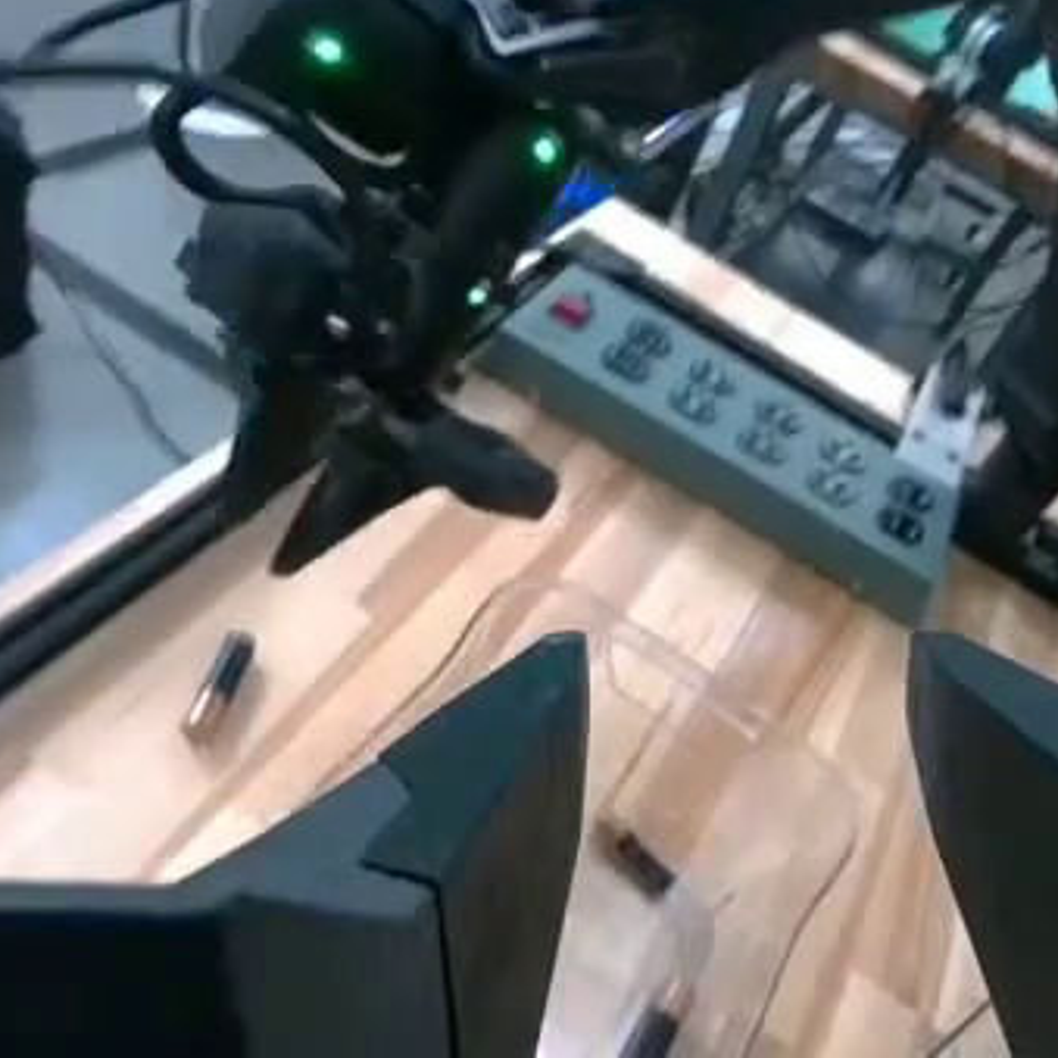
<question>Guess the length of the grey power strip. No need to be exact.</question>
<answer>32 centimeters.</answer>
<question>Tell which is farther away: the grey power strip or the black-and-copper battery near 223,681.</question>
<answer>The grey power strip.</answer>
